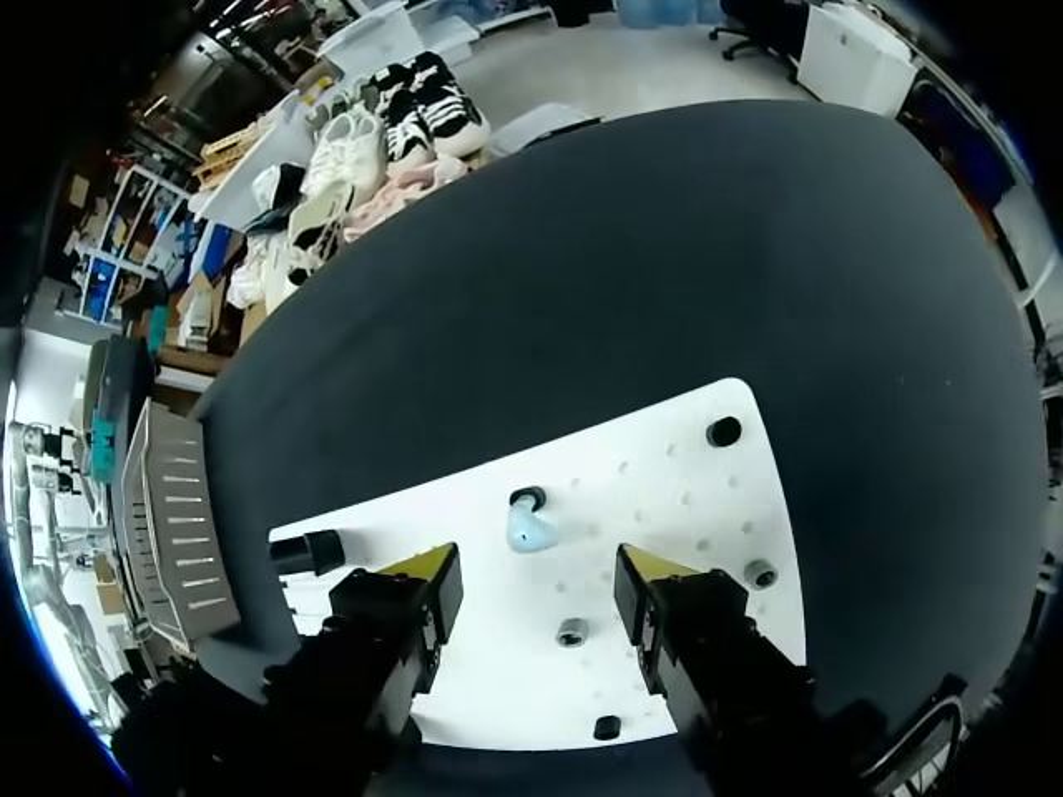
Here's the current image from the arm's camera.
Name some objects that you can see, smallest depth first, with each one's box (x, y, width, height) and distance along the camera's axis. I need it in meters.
1. gray metal nut: [744, 560, 35, 29], 0.105 m
2. light blue plastic part: [507, 496, 53, 57], 0.107 m
3. gray metal nut: [555, 618, 35, 30], 0.119 m
4. white perforated board: [271, 379, 535, 372], 0.131 m
5. black cylinder: [269, 530, 76, 46], 0.135 m
6. white sneaker: [287, 181, 68, 91], 0.427 m
7. pink cloth: [342, 154, 126, 88], 0.429 m
8. white sneaker: [302, 105, 83, 101], 0.481 m

